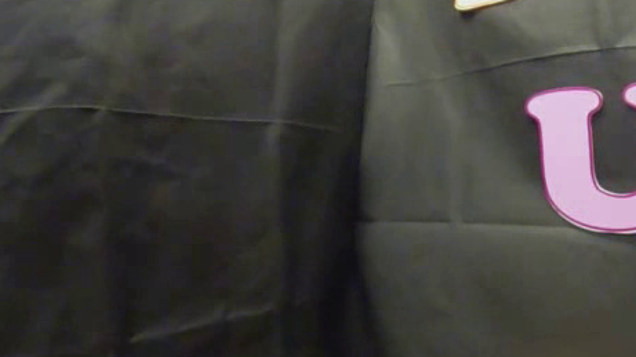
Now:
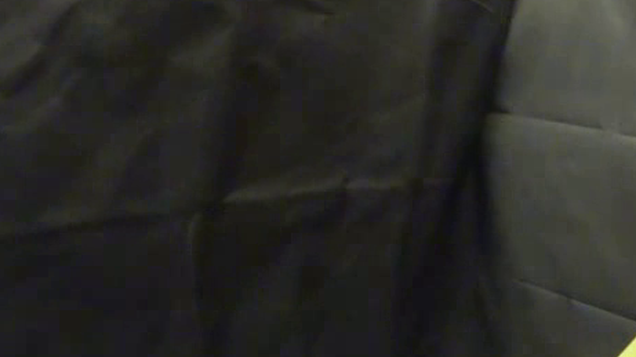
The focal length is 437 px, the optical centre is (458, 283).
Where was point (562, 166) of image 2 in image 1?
[422, 260]
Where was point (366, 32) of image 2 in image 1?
[215, 185]
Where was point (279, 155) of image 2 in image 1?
[163, 300]
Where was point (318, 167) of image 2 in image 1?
[196, 304]
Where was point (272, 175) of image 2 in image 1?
[161, 316]
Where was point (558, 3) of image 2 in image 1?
[400, 104]
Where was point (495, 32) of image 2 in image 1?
[344, 149]
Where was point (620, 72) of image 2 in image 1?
[454, 165]
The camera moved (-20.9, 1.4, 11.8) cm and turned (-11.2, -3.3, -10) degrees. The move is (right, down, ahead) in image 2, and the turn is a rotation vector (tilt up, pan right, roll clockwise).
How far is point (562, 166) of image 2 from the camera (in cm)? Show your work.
In image 1: (422, 260)
Lens distortion: too large to triangulate
Depth by eye ≈ 84.3 cm
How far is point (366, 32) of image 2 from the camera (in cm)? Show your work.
In image 1: (215, 185)
Lens distortion: too large to triangulate
Depth by eye ≈ 51.6 cm
